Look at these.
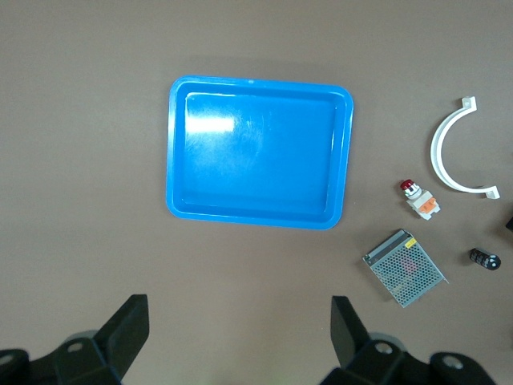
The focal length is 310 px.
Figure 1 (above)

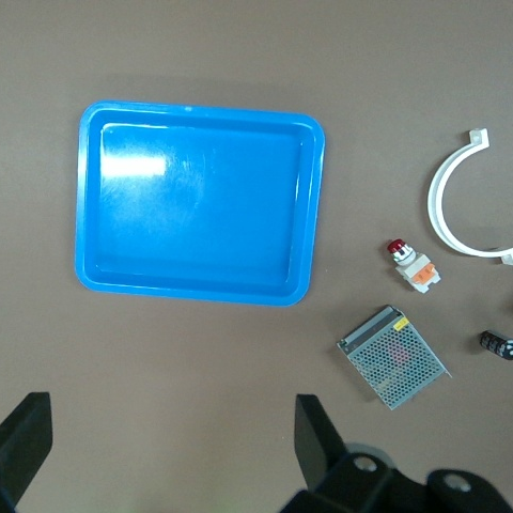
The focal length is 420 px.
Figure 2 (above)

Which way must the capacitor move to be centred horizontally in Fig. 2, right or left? left
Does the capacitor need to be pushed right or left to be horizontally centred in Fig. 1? left
